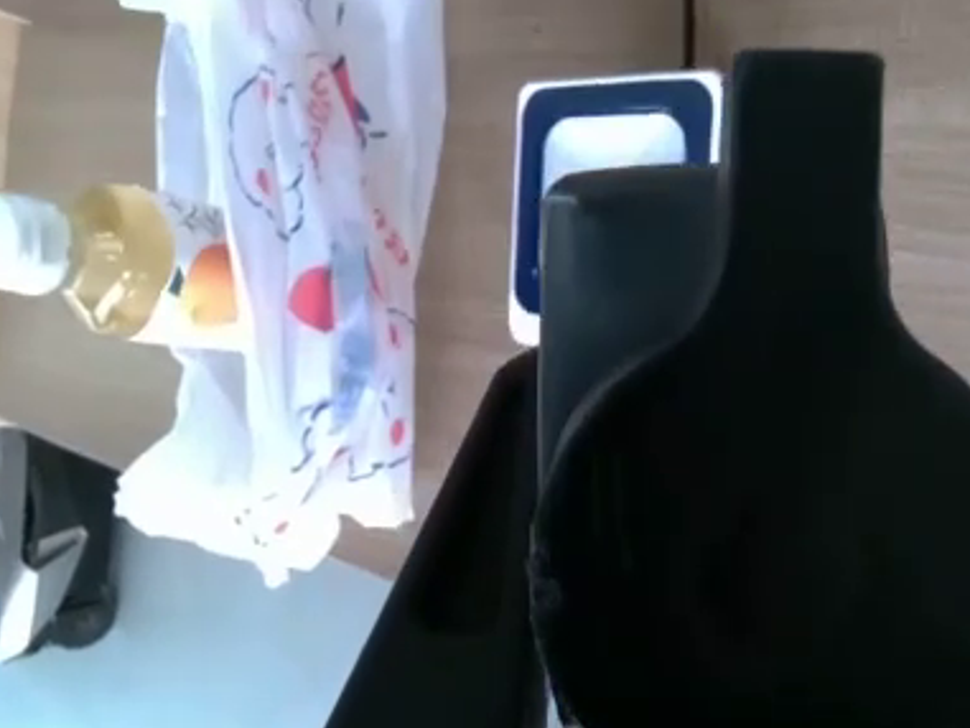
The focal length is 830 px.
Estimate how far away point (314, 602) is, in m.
1.52
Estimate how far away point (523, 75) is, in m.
0.41
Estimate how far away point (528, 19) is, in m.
0.41
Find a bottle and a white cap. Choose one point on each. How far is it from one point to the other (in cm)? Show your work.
Bottle: pixel (126, 253), depth ≈ 36.0 cm
White cap: pixel (24, 227), depth ≈ 33.4 cm
Difference across the image ≈ 2.7 cm
Depth difference = 36.0 − 33.4 = 2.6 cm
Distance = √(difference across the image² + depth difference²) = √(2.7² + 2.6²) = 3.7 cm
